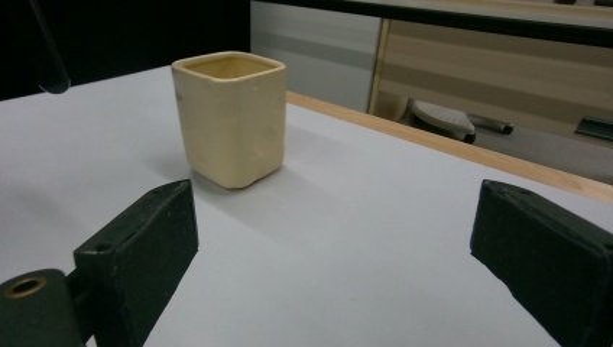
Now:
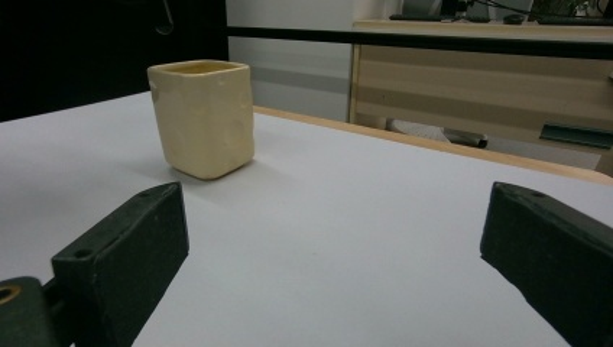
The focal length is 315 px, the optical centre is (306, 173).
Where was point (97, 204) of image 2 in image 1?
[116, 214]
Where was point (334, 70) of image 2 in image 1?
[360, 43]
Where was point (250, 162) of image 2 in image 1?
[279, 169]
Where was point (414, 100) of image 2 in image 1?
[441, 82]
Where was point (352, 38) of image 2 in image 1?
[381, 11]
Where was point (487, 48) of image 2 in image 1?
[534, 33]
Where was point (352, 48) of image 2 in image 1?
[381, 21]
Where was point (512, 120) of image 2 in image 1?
[546, 111]
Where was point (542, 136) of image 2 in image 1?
[578, 131]
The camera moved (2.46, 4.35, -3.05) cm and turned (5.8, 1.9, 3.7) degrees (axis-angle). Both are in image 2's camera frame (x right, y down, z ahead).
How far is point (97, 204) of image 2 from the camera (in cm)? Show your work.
Same point in image 1: (116, 214)
Lens distortion: small
Without the rotation = (116, 214) rotated by (-5.8, -1.9, -3.7) degrees = (102, 261)
Parallax in y = 261 − 204 = 57 px
Pixels from centre = 261 − 173 = 88 px
Depth = (focal length × move down − pixels from centre × move ahead) / parallax = (315 × 4.35 − 88 × (-3.05)) / 57 = (1370.25 − (-268.4)) / 57 = 1638.65 / 57 = 28.7 cm
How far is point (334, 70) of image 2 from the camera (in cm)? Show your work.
Same point in image 1: (360, 43)
Lens distortion: small
Without the rotation = (360, 43) rotated by (-5.8, -1.9, -3.7) degrees = (340, 77)
Parallax in y = 77 − 70 = 7 px, too small to triangulate
Depth ≈ 155.5 cm
